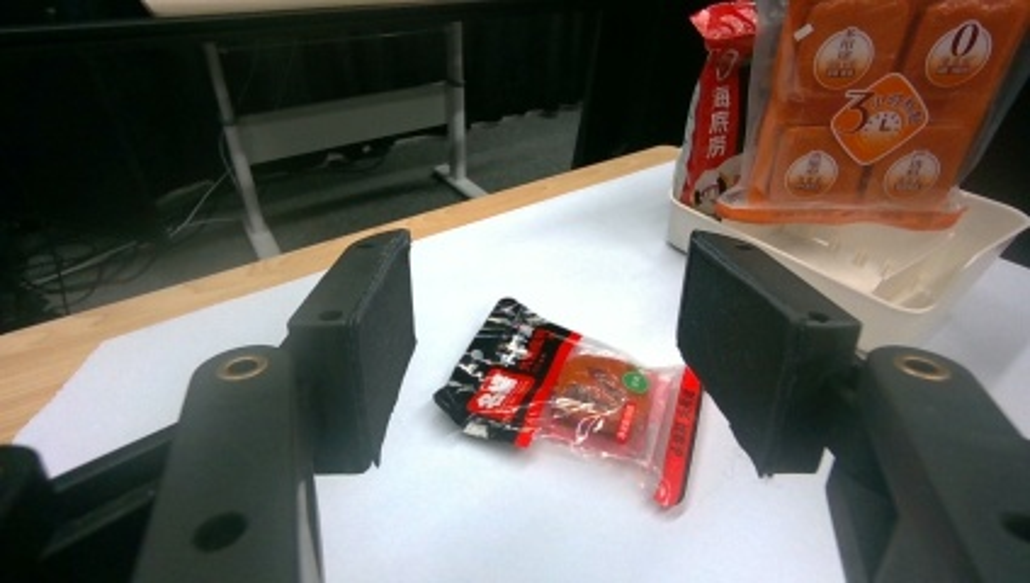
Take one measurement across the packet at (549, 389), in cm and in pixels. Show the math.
Real size ≈ 15.5 cm
Edge pixels: (463, 356), (691, 445)
Apparent size = √((691 − 463)² + (445 − 356)²) = 245 px
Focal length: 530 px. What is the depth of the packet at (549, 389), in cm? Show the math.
Distance from the camera = focal length × real size / apparent size = 530 × 15.5 / 245 = 33.5 cm
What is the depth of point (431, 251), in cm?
48.7
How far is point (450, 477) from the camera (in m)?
0.297
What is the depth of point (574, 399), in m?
0.324
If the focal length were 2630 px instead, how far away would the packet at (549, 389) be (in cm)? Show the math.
Distance from the camera = focal length × real size / apparent size = 2630 × 15.5 / 245 = 166.4 cm
